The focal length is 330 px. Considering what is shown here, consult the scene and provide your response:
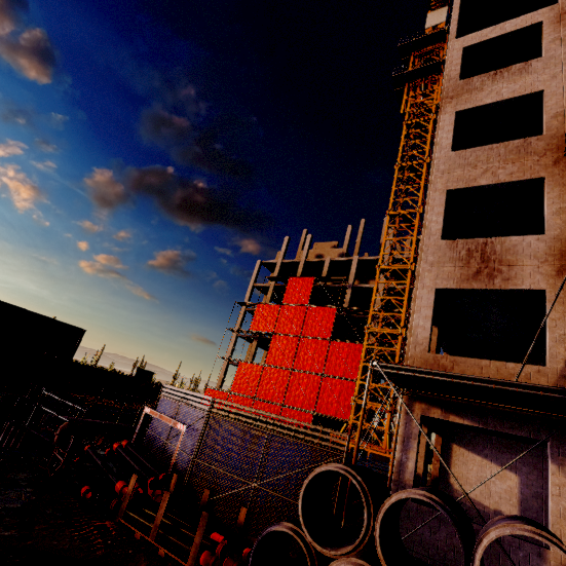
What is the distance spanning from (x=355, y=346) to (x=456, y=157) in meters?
25.0

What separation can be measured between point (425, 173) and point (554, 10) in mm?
13672

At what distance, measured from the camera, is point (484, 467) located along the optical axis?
13.7m

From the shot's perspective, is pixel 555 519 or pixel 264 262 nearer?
pixel 555 519

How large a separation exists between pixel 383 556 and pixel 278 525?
172 cm

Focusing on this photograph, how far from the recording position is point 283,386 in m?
36.8

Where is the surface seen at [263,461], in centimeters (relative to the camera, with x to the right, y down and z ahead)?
(-43, 410, 736)

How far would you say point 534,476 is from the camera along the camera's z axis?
1275cm

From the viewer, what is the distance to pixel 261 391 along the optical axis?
1495 inches

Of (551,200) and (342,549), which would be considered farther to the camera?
(551,200)

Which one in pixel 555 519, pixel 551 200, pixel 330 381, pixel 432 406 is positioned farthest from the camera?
pixel 330 381

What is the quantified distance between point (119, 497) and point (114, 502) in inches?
35.5

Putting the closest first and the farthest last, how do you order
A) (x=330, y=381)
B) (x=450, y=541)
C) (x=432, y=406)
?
(x=450, y=541), (x=432, y=406), (x=330, y=381)

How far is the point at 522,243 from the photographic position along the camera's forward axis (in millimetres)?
9669

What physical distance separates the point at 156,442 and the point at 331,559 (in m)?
7.27

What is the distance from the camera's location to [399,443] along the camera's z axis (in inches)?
352

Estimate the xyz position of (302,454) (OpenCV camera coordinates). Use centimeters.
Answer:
(44, 375, 697)

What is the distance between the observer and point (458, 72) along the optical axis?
14290mm

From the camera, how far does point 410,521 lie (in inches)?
315

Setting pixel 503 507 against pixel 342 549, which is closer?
pixel 342 549

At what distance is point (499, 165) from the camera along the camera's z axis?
11248 mm

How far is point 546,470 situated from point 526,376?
27.2 feet

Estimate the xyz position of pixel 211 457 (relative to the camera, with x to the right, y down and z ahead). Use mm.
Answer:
(-1775, 4388, 8132)
